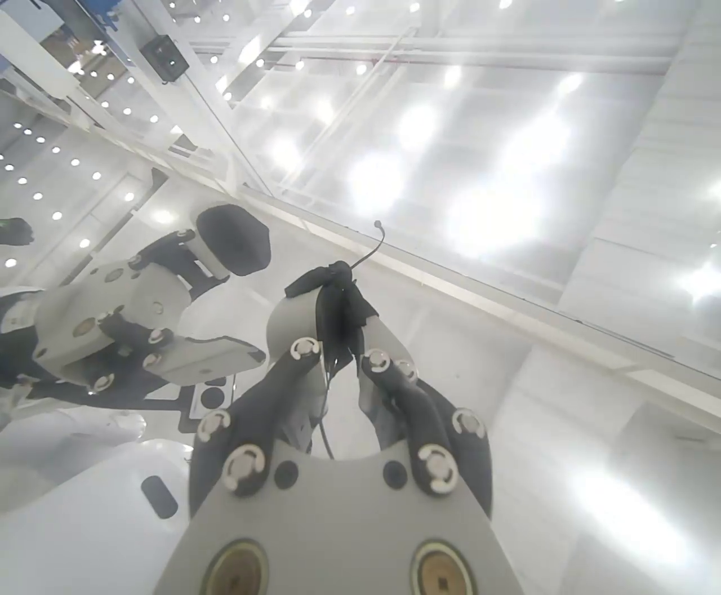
**Question:** I'm checking: the point at (315, 158) further than 10 meters from the camera?
**Answer:** No.

**Question:** Work out how far the point at (322, 103) is from the camera's viewpoint. Answer in meters. A rough figure will do. Digits only.
**Answer:** 5.1

**Question:** how much farther is the point at (385, 93) compared to the point at (613, 383)
Answer in meters. A rough figure will do. Digits only.
**Answer:** 0.7

